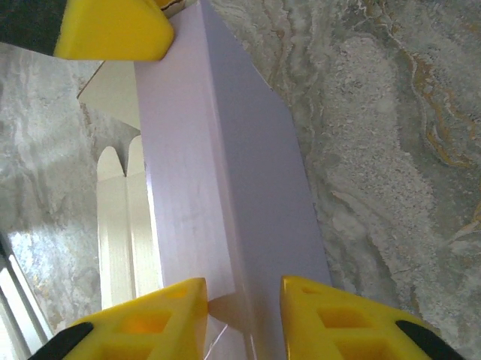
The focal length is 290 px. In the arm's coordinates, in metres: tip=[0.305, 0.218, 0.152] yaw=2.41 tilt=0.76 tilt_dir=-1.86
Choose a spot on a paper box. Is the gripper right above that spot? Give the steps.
Paper box: pixel (218, 172)
Going straight down, the gripper lands at: (244, 291)
Offset right in the image ≈ -0.006 m
Offset up in the image ≈ 0.038 m
Image right, in the arm's axes = (cos(yaw), sin(yaw)) = (cos(2.41), sin(2.41)) = (-0.744, 0.668)
Image up, in the arm's axes = (-sin(yaw), cos(yaw)) = (-0.668, -0.744)
Move = offset right × image right + offset up × image up = -0.006 × (-0.744, 0.668) + 0.038 × (-0.668, -0.744) = (-0.021, -0.032) m
New position = tip + move = (0.305, 0.218) + (-0.021, -0.032) = (0.284, 0.186) m
Length of the move = √((-0.021)² + (-0.032)²) = 0.038 m
Lined up (within 0.02 m)? 0.038 ≥ 0.02, so no
